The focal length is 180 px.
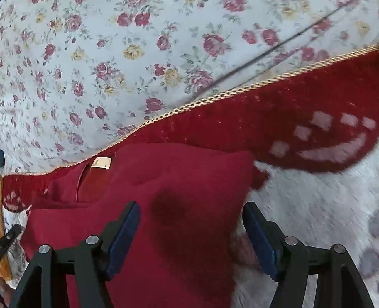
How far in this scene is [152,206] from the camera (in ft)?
0.459

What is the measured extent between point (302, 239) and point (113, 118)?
284 mm

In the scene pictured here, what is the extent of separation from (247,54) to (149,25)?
0.125 m

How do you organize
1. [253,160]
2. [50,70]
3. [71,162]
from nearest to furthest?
1. [253,160]
2. [50,70]
3. [71,162]

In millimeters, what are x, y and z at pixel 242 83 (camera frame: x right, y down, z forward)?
(66, -88, 205)

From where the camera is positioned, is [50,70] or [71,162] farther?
[71,162]

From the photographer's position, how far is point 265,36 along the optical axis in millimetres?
161

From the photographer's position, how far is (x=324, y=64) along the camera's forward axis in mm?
160

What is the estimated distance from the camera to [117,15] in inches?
7.04

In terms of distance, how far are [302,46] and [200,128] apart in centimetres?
16.8

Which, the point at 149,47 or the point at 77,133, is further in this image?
the point at 77,133

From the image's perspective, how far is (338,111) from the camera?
13.5 cm

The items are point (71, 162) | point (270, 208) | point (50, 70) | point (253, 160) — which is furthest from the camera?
point (71, 162)

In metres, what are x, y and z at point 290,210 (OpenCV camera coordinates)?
(0.076, 0.042, 0.115)

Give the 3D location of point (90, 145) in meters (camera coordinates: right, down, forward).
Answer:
(-0.188, -0.017, 0.308)

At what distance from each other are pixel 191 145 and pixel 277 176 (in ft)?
0.348

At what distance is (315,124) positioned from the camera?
0.470 ft

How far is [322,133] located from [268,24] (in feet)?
0.441

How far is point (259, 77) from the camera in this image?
0.196 m

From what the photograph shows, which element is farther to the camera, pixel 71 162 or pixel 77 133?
pixel 71 162

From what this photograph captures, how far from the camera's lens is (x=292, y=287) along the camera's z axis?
1.75 inches

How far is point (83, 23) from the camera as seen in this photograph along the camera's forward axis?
0.186 meters

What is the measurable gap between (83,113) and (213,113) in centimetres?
21.8
